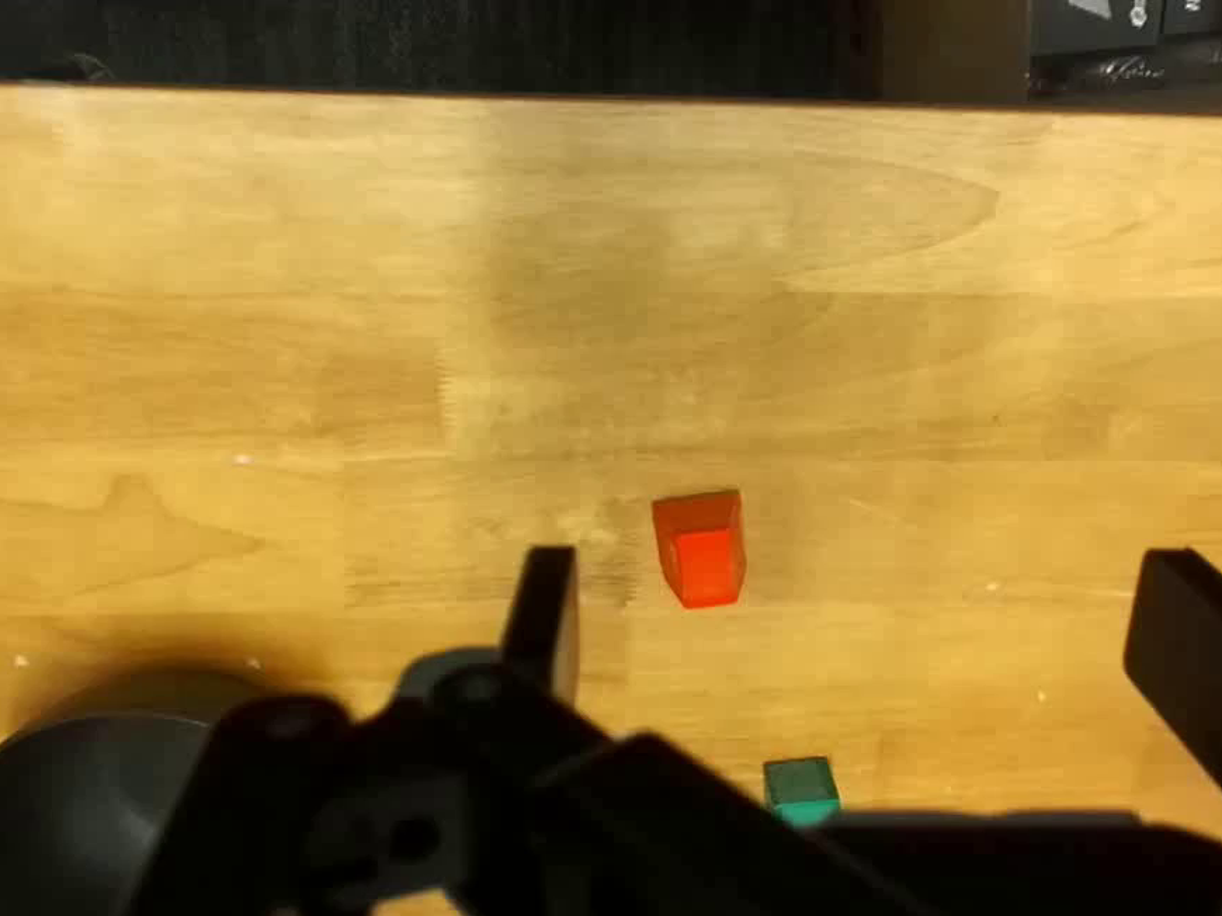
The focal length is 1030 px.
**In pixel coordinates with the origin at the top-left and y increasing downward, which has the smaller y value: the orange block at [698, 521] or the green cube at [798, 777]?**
The orange block

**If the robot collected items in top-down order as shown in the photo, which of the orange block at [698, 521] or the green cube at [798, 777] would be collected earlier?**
The orange block

